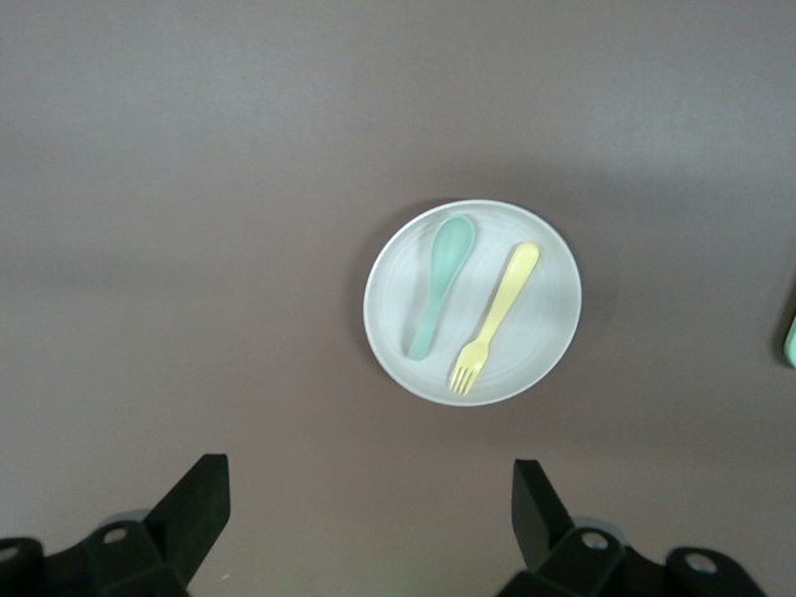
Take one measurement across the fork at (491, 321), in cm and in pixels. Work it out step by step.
Physical size ≈ 16.2 cm
Edge pixels: (455, 390), (533, 243)
Size in pixels = sqrt((533 - 455)^2 + (390 - 243)^2) = 166 px
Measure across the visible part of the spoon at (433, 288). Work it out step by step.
Physical size ≈ 14.3 cm
Edge pixels: (407, 354), (462, 217)
Size in pixels = sqrt((462 - 407)^2 + (354 - 217)^2) = 148 px
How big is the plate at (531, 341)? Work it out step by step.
Physical size ≈ 20.3 cm
Edge pixels: (363, 302), (580, 302)
Size in pixels = 580 - 363 = 217 px
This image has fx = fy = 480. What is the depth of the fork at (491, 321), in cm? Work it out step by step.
Depth = focal length * physical size / size in pixels = 480 * 16.2 / 166 = 46.8 cm
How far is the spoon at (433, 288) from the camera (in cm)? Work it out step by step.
Depth = focal length * physical size / size in pixels = 480 * 14.3 / 148 = 46.4 cm
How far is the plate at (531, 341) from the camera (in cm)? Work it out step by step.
Depth = focal length * physical size / size in pixels = 480 * 20.3 / 217 = 44.9 cm
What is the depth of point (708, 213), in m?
0.44
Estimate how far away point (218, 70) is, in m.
0.39
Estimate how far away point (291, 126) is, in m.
0.41
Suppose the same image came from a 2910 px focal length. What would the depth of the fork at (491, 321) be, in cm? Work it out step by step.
Depth = focal length * physical size / size in pixels = 2910 * 16.2 / 166 = 284.0 cm
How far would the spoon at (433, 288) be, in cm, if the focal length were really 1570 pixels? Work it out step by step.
Depth = focal length * physical size / size in pixels = 1570 * 14.3 / 148 = 151.7 cm
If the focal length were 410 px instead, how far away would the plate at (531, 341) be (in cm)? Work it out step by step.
Depth = focal length * physical size / size in pixels = 410 * 20.3 / 217 = 38.4 cm
